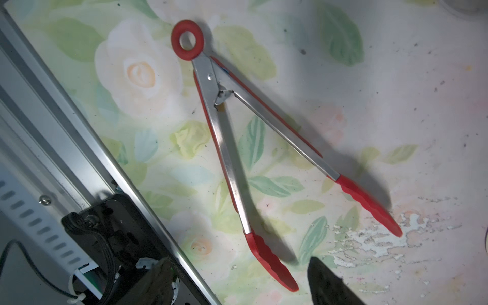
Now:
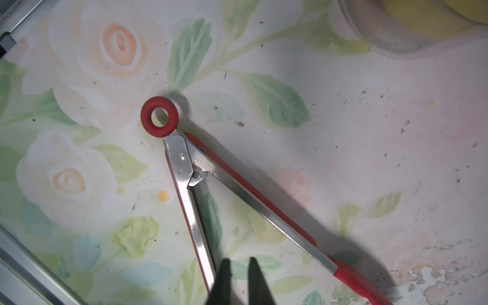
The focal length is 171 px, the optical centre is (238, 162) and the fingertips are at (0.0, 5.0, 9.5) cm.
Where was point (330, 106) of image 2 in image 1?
[383, 52]
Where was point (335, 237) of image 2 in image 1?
[353, 173]
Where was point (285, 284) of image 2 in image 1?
[301, 206]
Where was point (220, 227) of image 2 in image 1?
[263, 145]
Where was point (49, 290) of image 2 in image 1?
[109, 172]
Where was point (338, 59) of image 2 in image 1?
[405, 7]
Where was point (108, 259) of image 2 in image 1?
[162, 154]
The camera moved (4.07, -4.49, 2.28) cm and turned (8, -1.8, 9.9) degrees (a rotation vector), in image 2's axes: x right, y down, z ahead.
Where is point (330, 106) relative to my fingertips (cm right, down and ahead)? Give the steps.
Same point in image 1: (383, 52)
Lens distortion: small
Without the rotation = (383, 52) rotated by (-8, 1.8, -9.9) degrees = (362, 59)
Shift in y = 59 − 106 = -47 px
Pixels from centre = 59 − 162 = -103 px
Depth = (focal length × move down − pixels from centre × move ahead) ÷ shift = (171 × (-4.49) − (-103) × 2.28) ÷ (-47) = (-767.79 − (-234.84)) ÷ (-47) = -532.95 ÷ (-47) = 11.3 cm
Right of the camera ≈ 6.1 cm
Down from the camera ≈ -3.5 cm
From the fingertips = (right, down, depth) − fingertips = (6.1, -3.5, 11.3) − (0.0, 5.0, 9.5) = (6.1, -8.5, 1.8) cm
Between the fingers? no
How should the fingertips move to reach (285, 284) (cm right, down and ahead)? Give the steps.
Same point in image 1: (301, 206)
Lens distortion: small
Without the rotation = (301, 206) rotated by (-8, 1.8, -9.9) degrees = (319, 220)
Shift in y = 220 − 284 = -64 px
Pixels from centre = 220 − 162 = 58 px
Depth = (focal length × move down − pixels from centre × move ahead) ÷ shift = (171 × (-4.49) − 58 × 2.28) ÷ (-64) = (-767.79 − 132.24) ÷ (-64) = -900.03 ÷ (-64) = 14.1 cm
Right of the camera ≈ 3.9 cm
Down from the camera ≈ 9.4 cm
From the fingertips = (right, down, depth) − fingertips = (3.9, 9.4, 14.1) − (0.0, 5.0, 9.5) = (3.9, 4.4, 4.6) cm
Between the fingers? no
